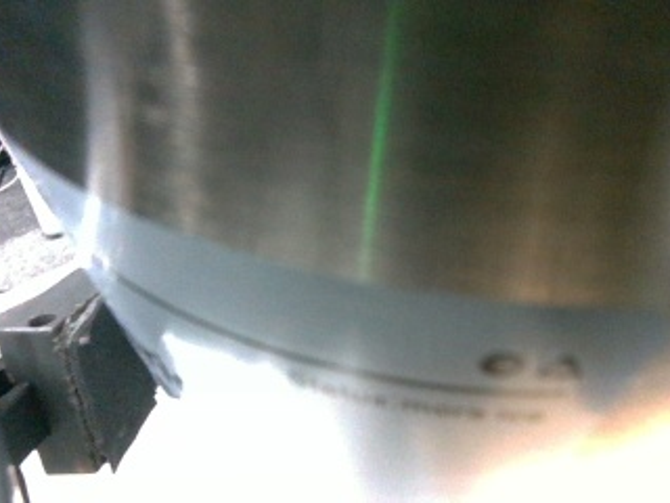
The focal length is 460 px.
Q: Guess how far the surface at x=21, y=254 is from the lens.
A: 155cm.
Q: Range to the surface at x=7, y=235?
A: 161cm.
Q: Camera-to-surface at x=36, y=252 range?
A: 155cm.
